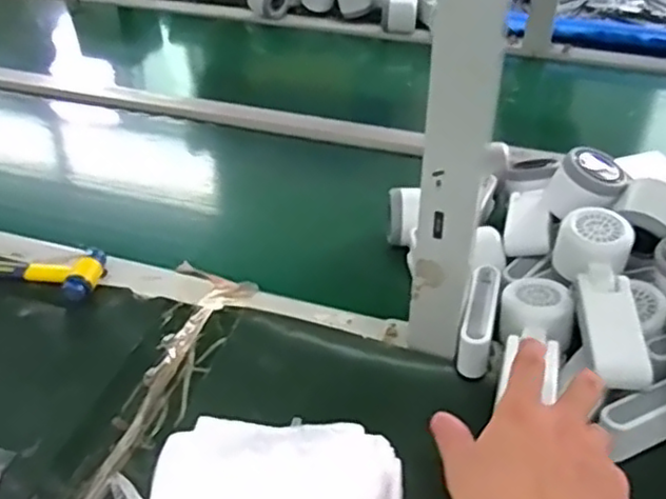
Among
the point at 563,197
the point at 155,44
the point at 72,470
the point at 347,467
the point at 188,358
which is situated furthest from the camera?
the point at 155,44

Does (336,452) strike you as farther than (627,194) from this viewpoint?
No

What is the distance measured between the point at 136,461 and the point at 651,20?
1.021 meters

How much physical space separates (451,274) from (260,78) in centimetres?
127.6

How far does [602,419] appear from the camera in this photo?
0.484m

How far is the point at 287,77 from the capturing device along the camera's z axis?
5.523ft

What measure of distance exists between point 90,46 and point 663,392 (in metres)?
1.269

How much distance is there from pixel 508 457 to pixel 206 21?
1208 mm

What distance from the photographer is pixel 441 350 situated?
22.08 inches

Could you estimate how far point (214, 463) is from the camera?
17.34 inches

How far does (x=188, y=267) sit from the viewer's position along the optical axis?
68.1 centimetres

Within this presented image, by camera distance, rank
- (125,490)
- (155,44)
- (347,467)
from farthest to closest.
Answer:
1. (155,44)
2. (347,467)
3. (125,490)

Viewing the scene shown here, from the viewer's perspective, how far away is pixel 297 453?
455 mm

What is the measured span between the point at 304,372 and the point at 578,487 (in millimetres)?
242

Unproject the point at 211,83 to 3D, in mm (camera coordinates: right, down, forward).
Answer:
(-291, -397, 1643)

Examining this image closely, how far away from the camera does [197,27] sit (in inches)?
55.18

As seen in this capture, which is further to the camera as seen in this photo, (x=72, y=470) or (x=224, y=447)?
(x=72, y=470)

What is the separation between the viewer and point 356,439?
0.466 metres

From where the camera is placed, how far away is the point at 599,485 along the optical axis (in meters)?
0.368

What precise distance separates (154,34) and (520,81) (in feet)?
2.398

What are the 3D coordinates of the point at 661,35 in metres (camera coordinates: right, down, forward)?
(0.504, -0.330, 1.060)

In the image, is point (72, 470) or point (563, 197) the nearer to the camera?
point (72, 470)

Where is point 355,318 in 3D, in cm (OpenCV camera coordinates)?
(2.0, 6.2, 62.0)
